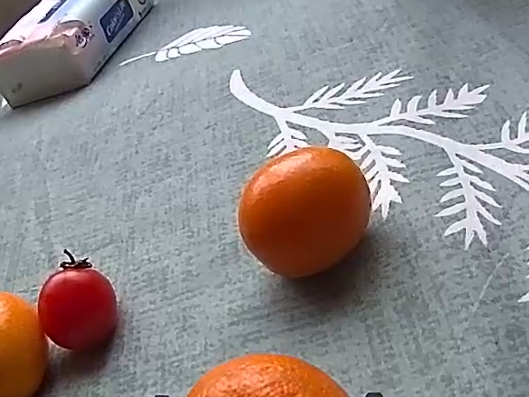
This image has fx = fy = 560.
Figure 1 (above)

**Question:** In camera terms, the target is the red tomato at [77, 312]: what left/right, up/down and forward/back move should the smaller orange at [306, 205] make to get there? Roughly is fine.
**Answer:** 8 centimeters left, 3 centimeters down, 2 centimeters forward.

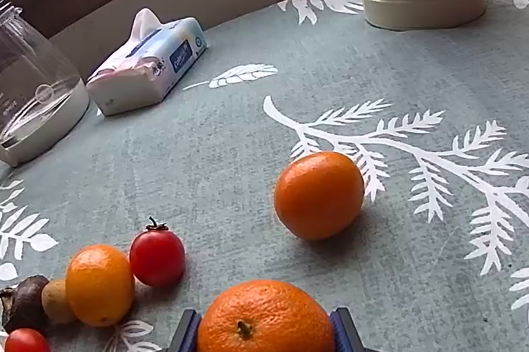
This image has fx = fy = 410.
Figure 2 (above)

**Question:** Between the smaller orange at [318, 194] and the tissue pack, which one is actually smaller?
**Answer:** The smaller orange.

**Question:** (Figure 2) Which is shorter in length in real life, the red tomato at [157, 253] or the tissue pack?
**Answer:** The red tomato.

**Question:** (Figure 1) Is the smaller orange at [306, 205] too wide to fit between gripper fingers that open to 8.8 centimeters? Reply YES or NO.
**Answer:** NO.

